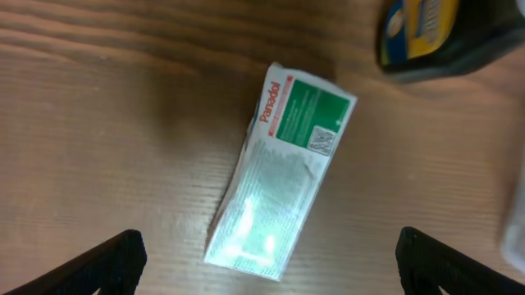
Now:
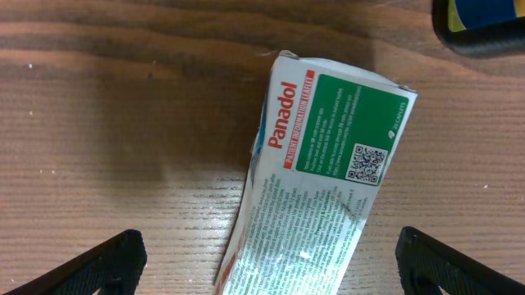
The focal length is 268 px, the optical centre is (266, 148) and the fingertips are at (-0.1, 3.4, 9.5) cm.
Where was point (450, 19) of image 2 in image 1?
[384, 56]
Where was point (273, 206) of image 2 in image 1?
[258, 160]
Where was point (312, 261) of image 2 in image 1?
[283, 205]
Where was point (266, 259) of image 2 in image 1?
[251, 197]
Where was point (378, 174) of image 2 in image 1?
[328, 148]
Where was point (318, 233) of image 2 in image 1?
[287, 183]
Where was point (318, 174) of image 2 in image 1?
[290, 142]
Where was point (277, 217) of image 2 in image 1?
[261, 168]
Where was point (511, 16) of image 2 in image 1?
[409, 57]
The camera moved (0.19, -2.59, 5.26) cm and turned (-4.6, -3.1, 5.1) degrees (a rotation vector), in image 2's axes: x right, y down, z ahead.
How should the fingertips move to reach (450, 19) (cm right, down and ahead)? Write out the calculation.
Match in image 1: (384, 56)
Lens distortion: small
With the camera's turn undone = (384, 56) rotated by (4.6, 3.1, -5.1) degrees = (396, 17)
Disparity in x = 396 - 450 = -54 px
Pixels from centre = 396 - 266 = 130 px
Depth = (focal length * move right - pixels from centre * move ahead) / disparity = (268 * 0.19 - 130 * 5.26) / (-54) = (50.92 - 683.8) / (-54) = -632.88 / (-54) = 11.7 cm
Right of the camera: about 8.2 cm
Down from the camera: about -5.8 cm
From the fingertips = (right, down, depth) - fingertips = (8.2, -5.8, 11.7) - (-0.1, 3.4, 9.5) = (8.3, -9.2, 2.2) cm
Between the fingers? no
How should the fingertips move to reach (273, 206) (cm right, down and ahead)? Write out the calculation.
Match in image 1: (258, 160)
Lens distortion: small
With the camera's turn undone = (258, 160) rotated by (4.6, 3.1, -5.1) degrees = (273, 139)
Disparity in y = 139 - 206 = -67 px
Pixels from centre = 139 - 148 = -9 px
Depth = (focal length * move down - pixels from centre * move ahead) / disparity = (268 * (-2.59) - (-9) * 5.26) / (-67) = (-694.12 - (-47.34)) / (-67) = -646.78 / (-67) = 9.7 cm
Right of the camera = (x - centre x) * depth / focal length = (273 - 266) * 9.7 / 268 = 0.3 cm
Down from the camera = (y - centre y) * depth / focal length = (206 - 148) * 9.7 / 268 = 2.1 cm
From the fingertips = (right, down, depth) - fingertips = (0.3, 2.1, 9.7) - (-0.1, 3.4, 9.5) = (0.4, -1.3, 0.2) cm
Between the fingers? maybe
